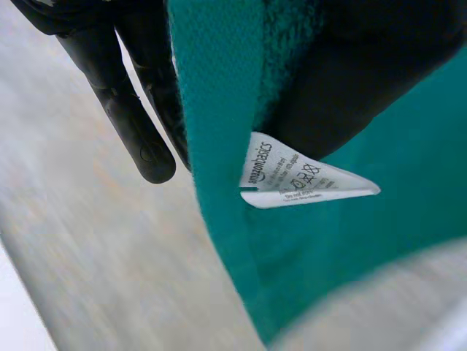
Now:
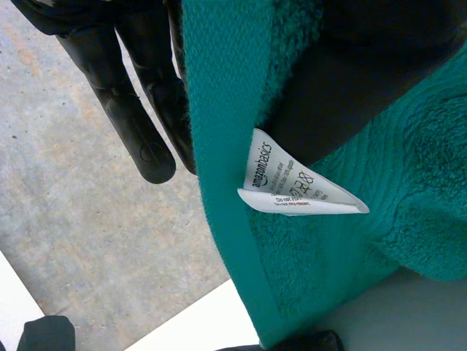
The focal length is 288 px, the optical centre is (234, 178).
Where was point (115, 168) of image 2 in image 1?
[199, 290]
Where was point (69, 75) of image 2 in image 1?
[148, 197]
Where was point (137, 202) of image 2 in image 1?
[227, 328]
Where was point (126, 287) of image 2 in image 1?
out of view
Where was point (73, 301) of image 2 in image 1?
out of view
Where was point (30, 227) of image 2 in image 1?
out of view
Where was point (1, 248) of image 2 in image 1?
out of view
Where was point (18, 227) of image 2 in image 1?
out of view
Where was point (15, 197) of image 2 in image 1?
[101, 335]
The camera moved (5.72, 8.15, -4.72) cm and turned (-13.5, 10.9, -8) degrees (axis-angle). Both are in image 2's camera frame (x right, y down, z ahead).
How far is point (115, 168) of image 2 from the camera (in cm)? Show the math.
Match in image 1: (199, 290)
Lens distortion: small
Without the rotation = (199, 290) rotated by (13.5, -10.9, 8) degrees = (135, 211)
Disparity in y = 211 - 168 = 43 px
Pixels from centre = 211 - 178 = 33 px
Depth = (focal length * move down - pixels from centre * move ahead) / disparity = (288 * 8.15 - 33 * (-4.72)) / 43 = (2347.2 - (-155.76)) / 43 = 2502.96 / 43 = 58.2 cm
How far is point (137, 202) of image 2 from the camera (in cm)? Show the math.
Match in image 1: (227, 328)
Lens distortion: small
Without the rotation = (227, 328) rotated by (13.5, -10.9, 8) degrees = (159, 247)
Disparity in y = 247 - 202 = 45 px
Pixels from centre = 247 - 178 = 69 px
Depth = (focal length * move down - pixels from centre * move ahead) / disparity = (288 * 8.15 - 69 * (-4.72)) / 45 = (2347.2 - (-325.68)) / 45 = 2672.88 / 45 = 59.4 cm
